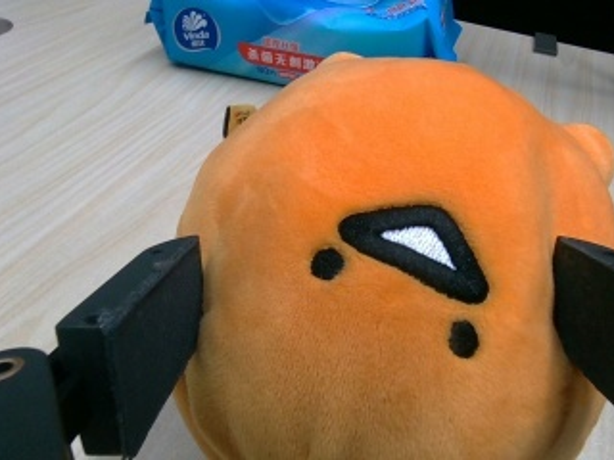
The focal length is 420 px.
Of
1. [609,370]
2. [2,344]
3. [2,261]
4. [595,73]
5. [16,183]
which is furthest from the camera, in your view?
[595,73]

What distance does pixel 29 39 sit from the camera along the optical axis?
345mm

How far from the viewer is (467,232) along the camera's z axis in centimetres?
7.6

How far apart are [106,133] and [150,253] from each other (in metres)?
0.207

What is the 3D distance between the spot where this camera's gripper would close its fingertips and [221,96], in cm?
21.8

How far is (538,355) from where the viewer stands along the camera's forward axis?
0.243 ft

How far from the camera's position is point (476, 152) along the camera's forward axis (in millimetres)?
79

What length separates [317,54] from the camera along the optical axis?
270 millimetres

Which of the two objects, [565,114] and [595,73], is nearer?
[565,114]

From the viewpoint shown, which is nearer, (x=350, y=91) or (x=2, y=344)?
(x=350, y=91)

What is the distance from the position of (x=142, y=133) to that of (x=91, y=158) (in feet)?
0.109

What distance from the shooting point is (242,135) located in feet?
0.324

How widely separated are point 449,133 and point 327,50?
0.687ft

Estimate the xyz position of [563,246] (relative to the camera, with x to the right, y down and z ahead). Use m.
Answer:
(0.050, 0.003, 0.078)

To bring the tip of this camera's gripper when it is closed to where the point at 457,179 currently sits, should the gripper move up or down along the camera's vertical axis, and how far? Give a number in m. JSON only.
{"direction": "up", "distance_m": 0.017}

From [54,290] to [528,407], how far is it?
18.0cm

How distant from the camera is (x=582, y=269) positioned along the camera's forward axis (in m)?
0.073

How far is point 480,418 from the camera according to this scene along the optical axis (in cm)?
6.9

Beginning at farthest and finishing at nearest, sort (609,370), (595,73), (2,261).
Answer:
1. (595,73)
2. (2,261)
3. (609,370)

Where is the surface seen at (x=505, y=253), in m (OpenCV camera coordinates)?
(0.037, 0.005, 0.076)

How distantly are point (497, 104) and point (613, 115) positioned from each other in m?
0.288

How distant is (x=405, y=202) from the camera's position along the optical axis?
7.8 cm

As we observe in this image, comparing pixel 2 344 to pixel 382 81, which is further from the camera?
pixel 2 344

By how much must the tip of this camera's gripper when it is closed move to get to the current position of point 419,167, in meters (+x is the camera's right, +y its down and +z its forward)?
(0.004, -0.020, -0.033)

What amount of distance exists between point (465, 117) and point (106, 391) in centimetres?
7.9

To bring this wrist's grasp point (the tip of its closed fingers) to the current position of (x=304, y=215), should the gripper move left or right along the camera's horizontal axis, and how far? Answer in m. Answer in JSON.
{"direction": "left", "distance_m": 0.018}

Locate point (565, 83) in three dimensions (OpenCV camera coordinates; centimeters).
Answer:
(21.3, -12.1, 32.7)
